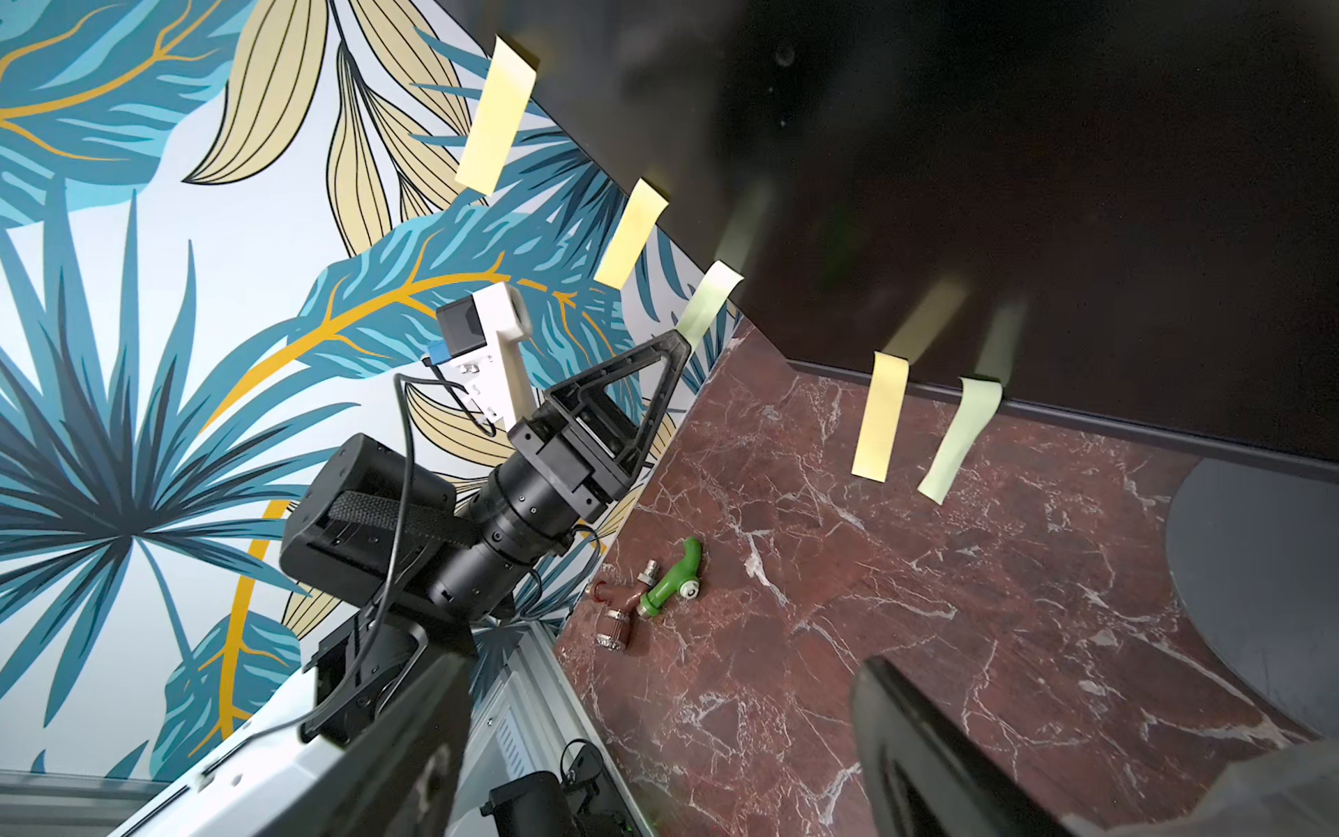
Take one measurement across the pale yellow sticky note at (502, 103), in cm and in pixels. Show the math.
Real size ~ 6.6 cm
Edges: (476, 190), (517, 54)
Apparent size = sqrt((517 - 476)**2 + (190 - 54)**2) = 142 px
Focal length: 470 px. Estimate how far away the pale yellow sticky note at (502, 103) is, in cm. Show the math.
Distance = focal length * real size / apparent size = 470 * 6.6 / 142 = 21.8 cm
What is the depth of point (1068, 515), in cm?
36.1
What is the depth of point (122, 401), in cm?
42.1
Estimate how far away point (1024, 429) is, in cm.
40.9
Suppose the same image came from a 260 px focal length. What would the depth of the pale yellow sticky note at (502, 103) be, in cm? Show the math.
Distance = focal length * real size / apparent size = 260 * 6.6 / 142 = 12.1 cm
